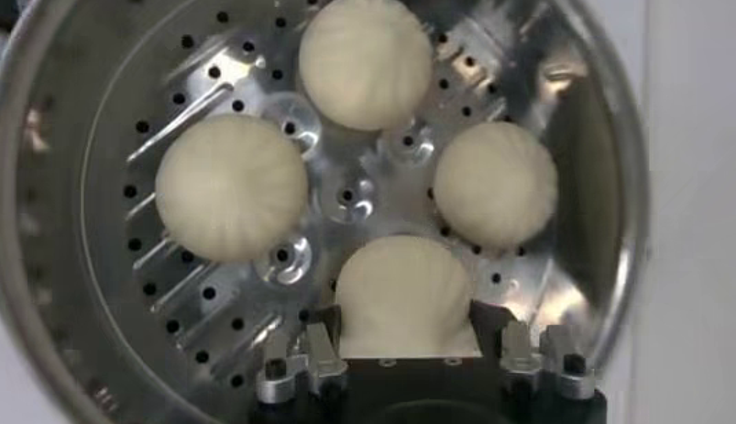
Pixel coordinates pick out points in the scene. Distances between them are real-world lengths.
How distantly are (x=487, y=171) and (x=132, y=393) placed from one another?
0.679 feet

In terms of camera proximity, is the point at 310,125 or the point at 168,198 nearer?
the point at 168,198

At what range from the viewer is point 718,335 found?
0.476 meters

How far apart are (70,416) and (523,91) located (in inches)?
10.71

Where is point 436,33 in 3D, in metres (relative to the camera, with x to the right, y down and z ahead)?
(0.043, -0.110, 0.278)

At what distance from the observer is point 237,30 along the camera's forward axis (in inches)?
10.47

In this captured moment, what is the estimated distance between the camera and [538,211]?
0.243 meters

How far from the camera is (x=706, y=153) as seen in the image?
485mm

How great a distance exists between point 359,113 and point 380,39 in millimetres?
39

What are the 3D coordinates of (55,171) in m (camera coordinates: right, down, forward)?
(-0.149, -0.019, 0.222)

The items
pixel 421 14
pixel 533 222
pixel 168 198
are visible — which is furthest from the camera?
pixel 421 14

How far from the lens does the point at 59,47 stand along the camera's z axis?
197 millimetres

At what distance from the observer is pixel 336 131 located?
265mm

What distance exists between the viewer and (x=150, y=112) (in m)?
0.253

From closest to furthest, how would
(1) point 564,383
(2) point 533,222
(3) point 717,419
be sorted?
(1) point 564,383, (2) point 533,222, (3) point 717,419

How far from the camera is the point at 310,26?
25.2 cm

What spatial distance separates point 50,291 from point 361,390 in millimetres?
144

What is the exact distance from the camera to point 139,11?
0.770ft

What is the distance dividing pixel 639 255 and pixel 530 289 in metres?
0.068

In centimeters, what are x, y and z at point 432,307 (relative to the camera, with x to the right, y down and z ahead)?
(3.2, 4.8, 22.5)

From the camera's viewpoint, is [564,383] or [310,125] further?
[310,125]

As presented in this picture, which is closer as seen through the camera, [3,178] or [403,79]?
[3,178]

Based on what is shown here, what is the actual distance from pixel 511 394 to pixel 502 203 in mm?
118
